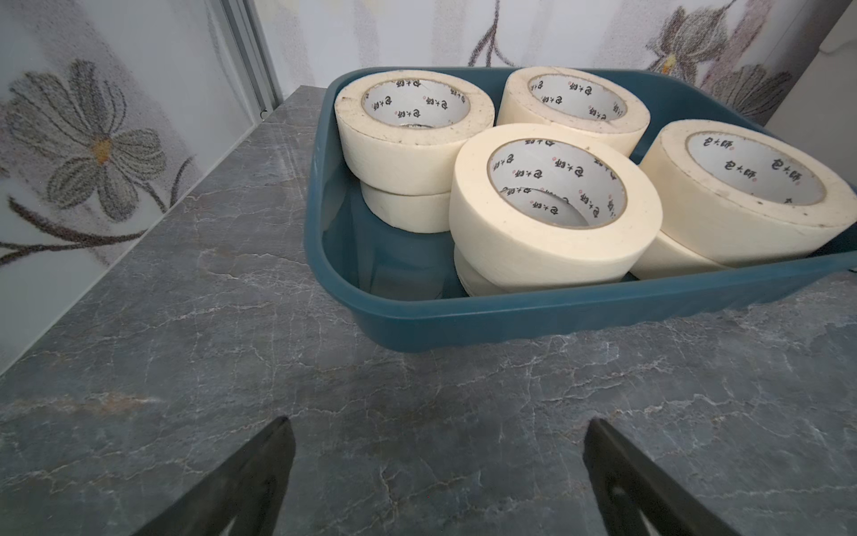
L/R offset to the dark teal storage box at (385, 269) from the tips? Roughly is fine. -> left 0.04 m
left/right distance from the fingertips to the art tape roll at (409, 116)
Roughly is fine. -> left 0.02 m
What distance along the pointing axis separates the jaws from the dark teal storage box? Roughly is fine. -> 0.14 m
Tell me the along-axis distance from the gripper's tips to the art tape roll at (409, 116). Roughly is fine. -> 0.21 m
